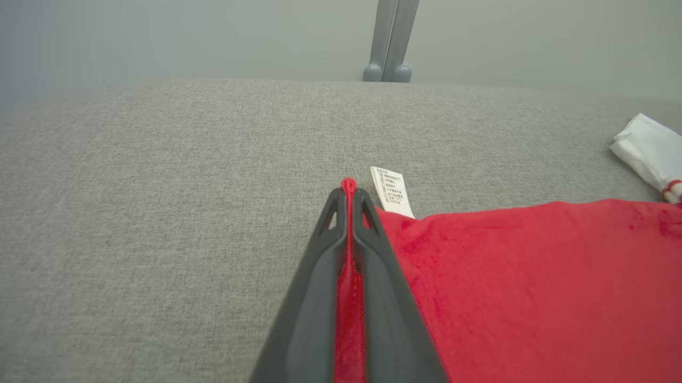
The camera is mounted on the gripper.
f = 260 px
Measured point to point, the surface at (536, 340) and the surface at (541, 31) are 62.2 cm apart.
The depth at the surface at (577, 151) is 19.9 cm.
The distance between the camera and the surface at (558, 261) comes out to 13.5 cm.
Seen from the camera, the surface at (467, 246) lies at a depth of 13.7 cm.
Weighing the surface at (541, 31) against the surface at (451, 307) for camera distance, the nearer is the surface at (451, 307).
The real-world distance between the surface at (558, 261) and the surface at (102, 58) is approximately 74.8 cm.
